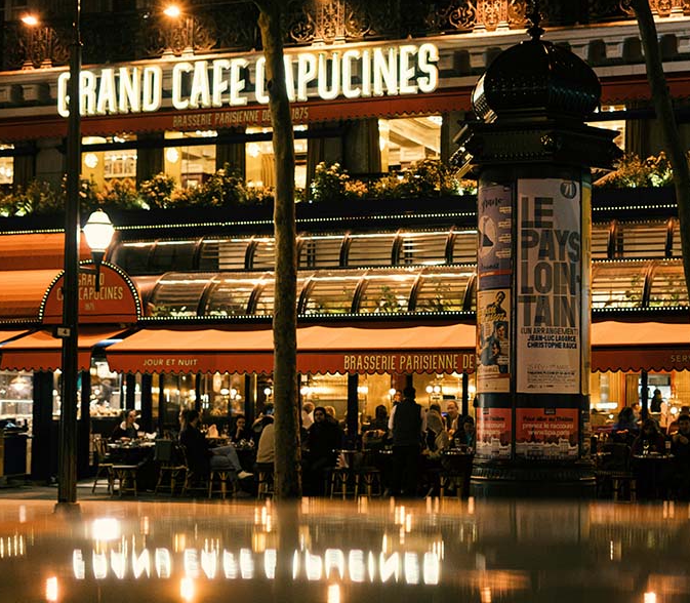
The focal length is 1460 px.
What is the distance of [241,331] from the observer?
2435 cm

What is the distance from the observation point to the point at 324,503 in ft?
56.7

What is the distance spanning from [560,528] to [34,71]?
18430 mm

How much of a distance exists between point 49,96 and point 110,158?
65.8 inches

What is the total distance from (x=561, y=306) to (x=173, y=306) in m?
12.5

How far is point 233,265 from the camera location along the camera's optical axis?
26045 millimetres

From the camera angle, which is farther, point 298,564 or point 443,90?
point 443,90

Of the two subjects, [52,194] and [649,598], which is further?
[52,194]

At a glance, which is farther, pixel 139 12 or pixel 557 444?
pixel 139 12

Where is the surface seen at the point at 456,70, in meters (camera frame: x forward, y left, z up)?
(25.31, -1.93, 4.00)

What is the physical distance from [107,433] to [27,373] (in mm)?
1975

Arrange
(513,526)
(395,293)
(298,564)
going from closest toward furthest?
(298,564), (513,526), (395,293)

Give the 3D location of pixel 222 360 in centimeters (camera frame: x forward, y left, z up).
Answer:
(2262, 189, -91)

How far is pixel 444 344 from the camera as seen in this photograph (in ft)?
71.0

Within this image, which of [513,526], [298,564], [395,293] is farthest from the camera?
[395,293]

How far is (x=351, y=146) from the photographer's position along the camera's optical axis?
26.7 m

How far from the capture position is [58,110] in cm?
2726

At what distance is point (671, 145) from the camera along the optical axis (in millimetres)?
17636

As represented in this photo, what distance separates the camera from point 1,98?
28.2m

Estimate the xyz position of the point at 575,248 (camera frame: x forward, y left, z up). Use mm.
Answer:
(14324, -2255, 516)

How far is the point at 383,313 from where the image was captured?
2405 cm

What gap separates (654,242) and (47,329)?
10.5 metres

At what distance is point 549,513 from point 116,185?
1553 cm
